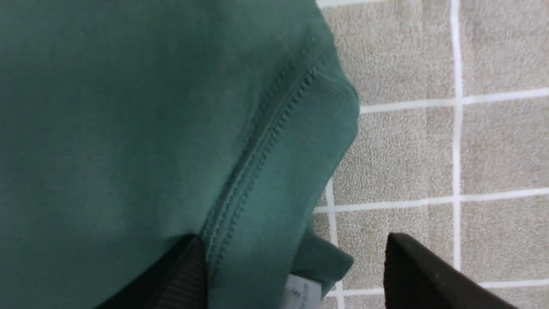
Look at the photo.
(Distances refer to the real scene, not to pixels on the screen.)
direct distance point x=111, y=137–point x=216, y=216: 0.04m
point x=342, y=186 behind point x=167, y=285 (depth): 0.07m
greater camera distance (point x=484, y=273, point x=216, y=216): point x=484, y=273
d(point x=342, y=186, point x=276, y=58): 0.06m
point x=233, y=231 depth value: 0.12m
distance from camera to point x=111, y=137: 0.13m
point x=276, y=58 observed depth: 0.13m
